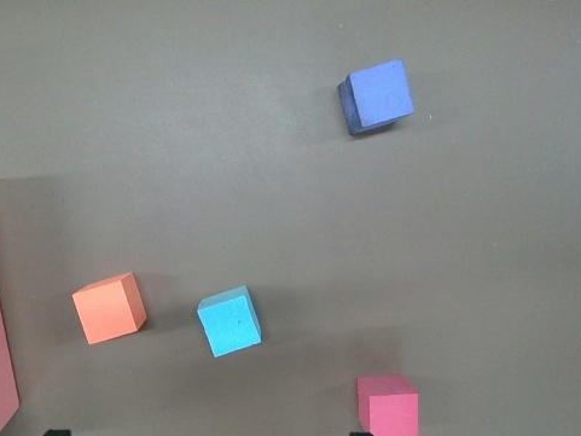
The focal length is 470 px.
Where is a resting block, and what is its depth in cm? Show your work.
Location: (376, 98)
Edge pixels: (367, 68), (384, 124)
Span in pixels = sqrt((384 - 367)**2 + (124 - 68)**2) = 59 px
Physical span ~ 6.2 cm
Depth = focal length * physical span / span in pixels = 470 * 6.2 / 59 = 49.4 cm
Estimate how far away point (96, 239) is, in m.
0.580
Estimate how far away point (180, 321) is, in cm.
59.6
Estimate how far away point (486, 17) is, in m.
0.541
